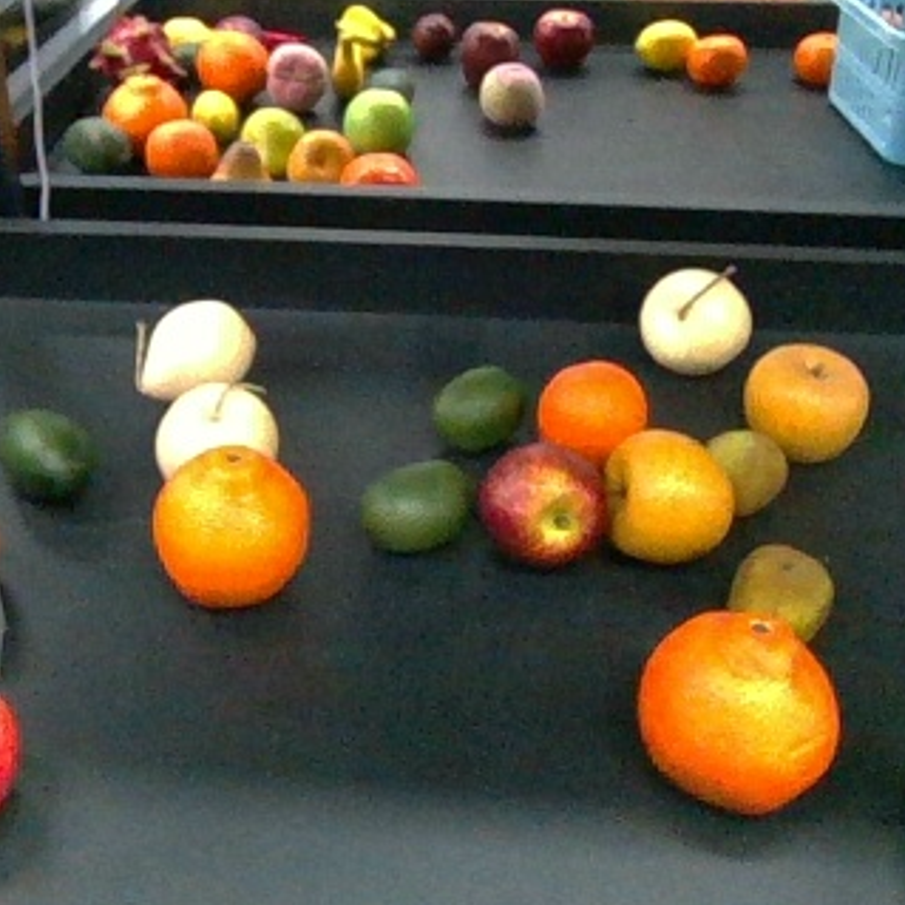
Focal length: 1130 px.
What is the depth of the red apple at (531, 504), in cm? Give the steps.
True size ~ 8.1 cm
Opposite edges: (478, 504), (605, 504)
Size in the image = 605 - 478 = 127 px
Depth = focal length * true size / size in the image = 1130 * 8.1 / 127 = 72.1 cm
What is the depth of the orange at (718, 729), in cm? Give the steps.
True size ~ 9.5 cm
Opposite edges: (668, 775), (807, 650)
Size in the image = sqrt((807 - 668)**2 + (775 - 650)**2) = 187 px
Depth = focal length * true size / size in the image = 1130 * 9.5 / 187 = 57.4 cm
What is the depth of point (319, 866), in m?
0.558
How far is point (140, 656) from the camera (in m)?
0.675
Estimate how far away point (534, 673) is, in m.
0.660
